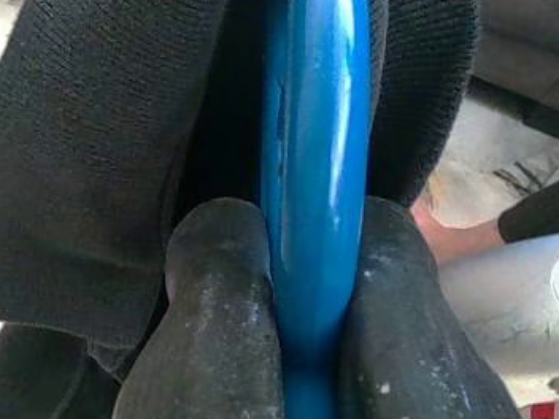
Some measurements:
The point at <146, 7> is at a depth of 99 millimeters.
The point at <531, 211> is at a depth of 811 millimeters.
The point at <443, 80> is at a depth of 117 millimeters.
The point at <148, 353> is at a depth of 66 millimeters.
